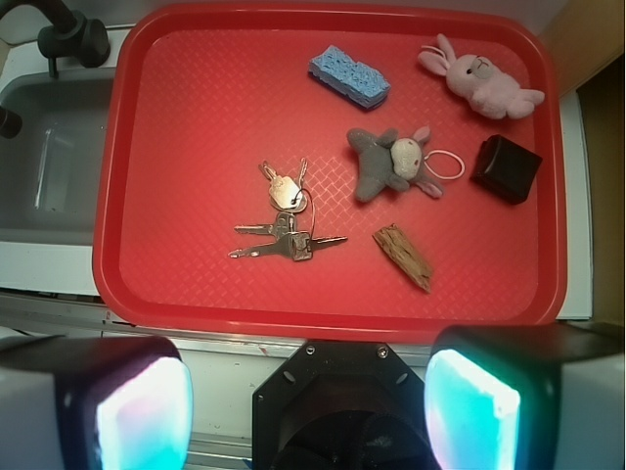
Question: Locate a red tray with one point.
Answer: (197, 147)

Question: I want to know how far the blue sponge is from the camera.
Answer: approx. 28.2 cm

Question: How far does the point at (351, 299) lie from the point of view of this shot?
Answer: approx. 28.3 cm

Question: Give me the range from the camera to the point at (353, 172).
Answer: approx. 29.3 cm

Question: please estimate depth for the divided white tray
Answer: no divided white tray in this image

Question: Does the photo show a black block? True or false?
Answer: true

